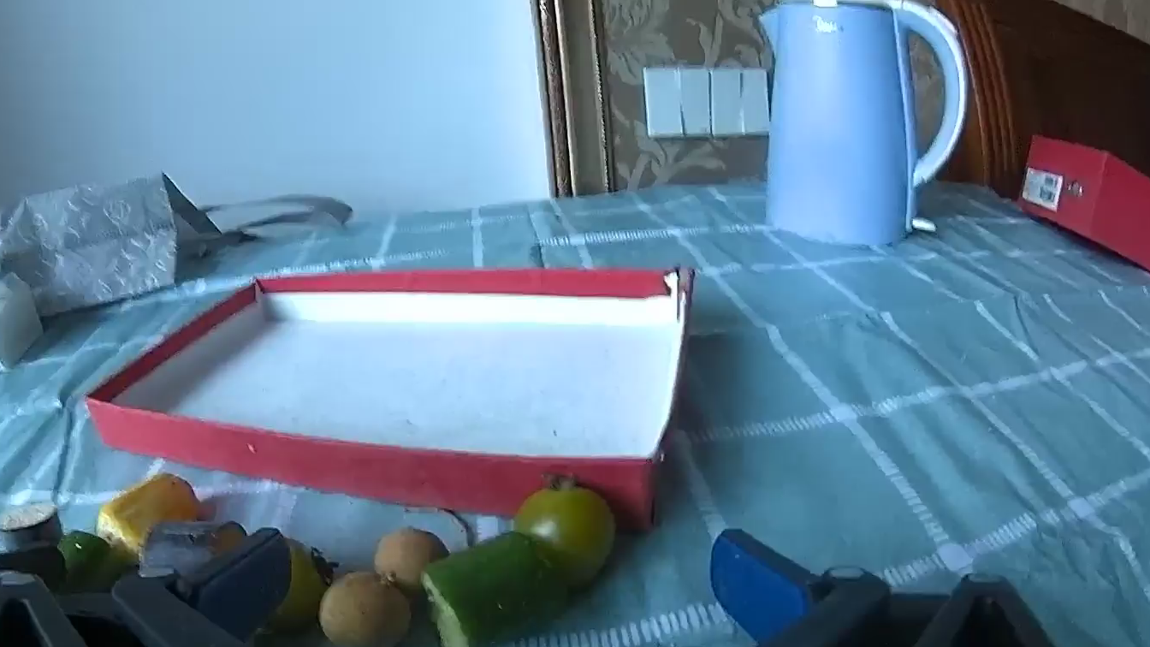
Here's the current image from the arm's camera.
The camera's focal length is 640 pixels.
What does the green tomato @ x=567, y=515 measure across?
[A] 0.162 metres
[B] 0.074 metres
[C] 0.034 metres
C
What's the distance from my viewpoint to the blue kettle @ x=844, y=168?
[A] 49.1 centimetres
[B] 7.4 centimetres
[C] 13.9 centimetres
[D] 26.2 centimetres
A
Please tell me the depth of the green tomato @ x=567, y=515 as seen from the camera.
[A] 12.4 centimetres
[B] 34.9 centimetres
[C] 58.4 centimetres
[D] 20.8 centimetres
D
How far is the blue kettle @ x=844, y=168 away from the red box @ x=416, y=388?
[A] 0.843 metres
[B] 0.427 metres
B
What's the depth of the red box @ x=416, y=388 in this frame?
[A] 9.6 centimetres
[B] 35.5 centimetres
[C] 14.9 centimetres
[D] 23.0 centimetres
B
